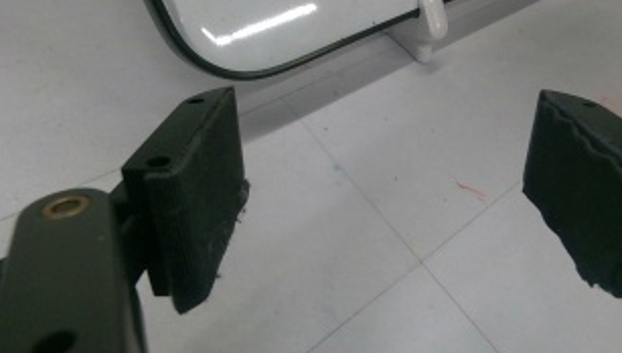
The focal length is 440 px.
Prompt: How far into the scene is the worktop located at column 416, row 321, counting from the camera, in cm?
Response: Along the camera's viewing axis, the worktop located at column 416, row 321 is 14.8 centimeters out.

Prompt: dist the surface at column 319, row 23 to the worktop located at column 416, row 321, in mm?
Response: The direct distance between the surface at column 319, row 23 and the worktop located at column 416, row 321 works out to 117 millimeters.

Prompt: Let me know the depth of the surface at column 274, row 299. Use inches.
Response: The distance between the lens and the surface at column 274, row 299 is 5.8 inches.

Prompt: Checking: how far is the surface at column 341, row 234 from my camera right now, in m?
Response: From the lens, the surface at column 341, row 234 is about 0.163 meters away.

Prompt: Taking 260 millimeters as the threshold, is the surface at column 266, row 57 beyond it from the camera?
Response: nope

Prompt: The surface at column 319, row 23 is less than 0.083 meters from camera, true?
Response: nope

